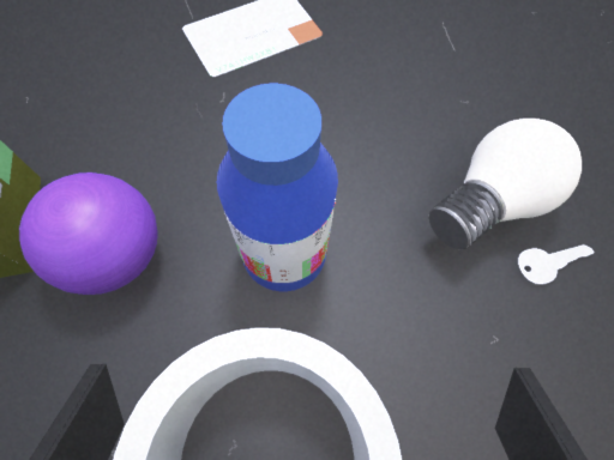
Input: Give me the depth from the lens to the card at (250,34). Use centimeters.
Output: approx. 28.7 cm
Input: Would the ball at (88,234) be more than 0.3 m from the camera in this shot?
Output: no
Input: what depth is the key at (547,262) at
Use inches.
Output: approx. 8.5 in
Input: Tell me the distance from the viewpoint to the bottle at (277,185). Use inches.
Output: approx. 5.1 in
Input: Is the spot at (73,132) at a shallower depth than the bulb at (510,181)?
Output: no
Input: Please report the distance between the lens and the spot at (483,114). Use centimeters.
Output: approx. 26.1 cm
